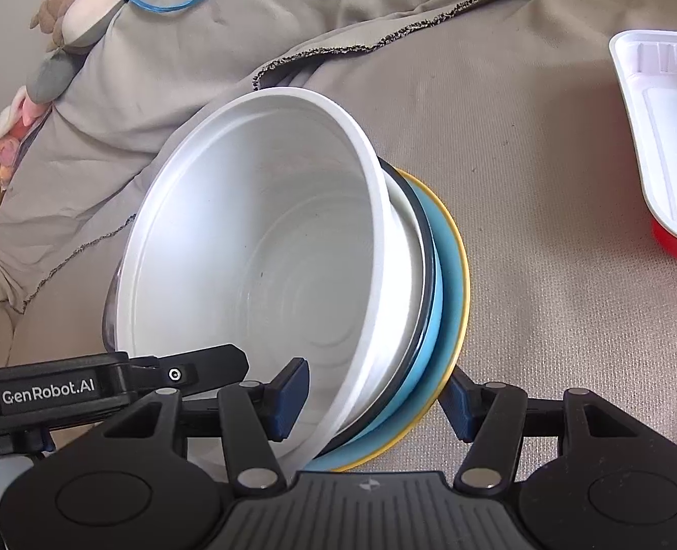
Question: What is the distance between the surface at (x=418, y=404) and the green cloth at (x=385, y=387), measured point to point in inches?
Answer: can't see any green cloth

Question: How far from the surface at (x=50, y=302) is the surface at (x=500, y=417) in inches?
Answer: 38.0 inches

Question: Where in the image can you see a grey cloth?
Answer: (x=543, y=290)

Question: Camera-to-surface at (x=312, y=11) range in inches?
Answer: 17.0 inches

